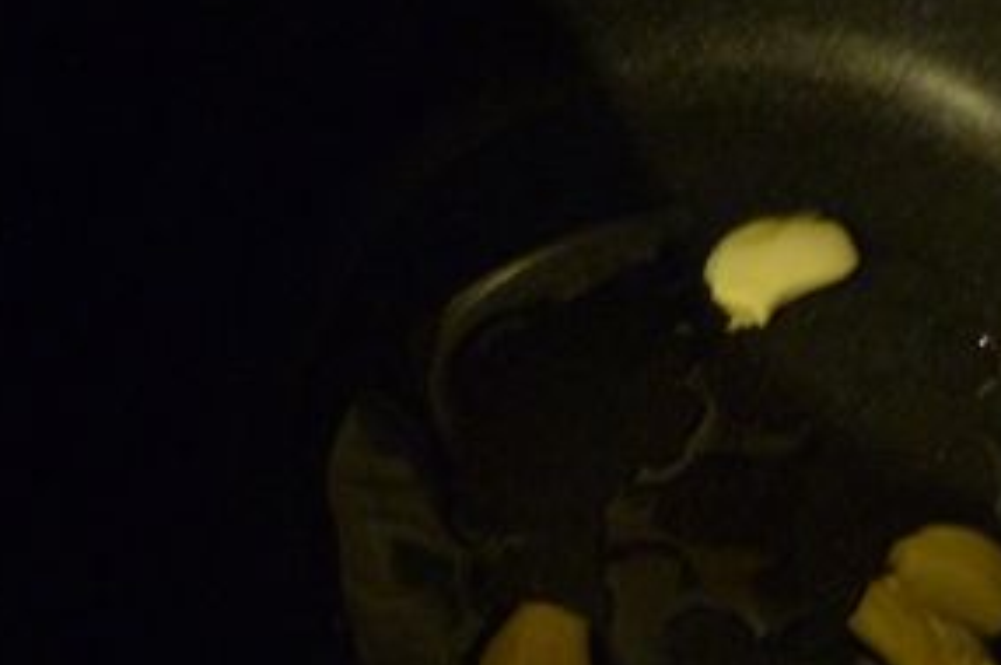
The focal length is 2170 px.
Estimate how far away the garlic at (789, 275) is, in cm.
39.3
